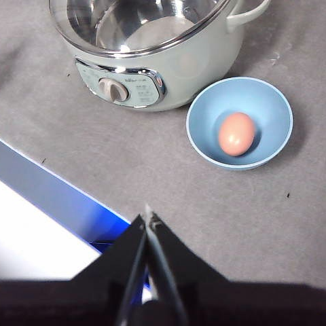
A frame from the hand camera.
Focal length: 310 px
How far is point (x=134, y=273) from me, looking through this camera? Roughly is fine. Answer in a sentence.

The camera is 4 inches from point (x=134, y=273).

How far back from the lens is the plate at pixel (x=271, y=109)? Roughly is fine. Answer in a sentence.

I'd say 15 inches.

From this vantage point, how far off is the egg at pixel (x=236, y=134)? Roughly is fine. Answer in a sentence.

The camera is 15 inches from the egg at pixel (x=236, y=134).

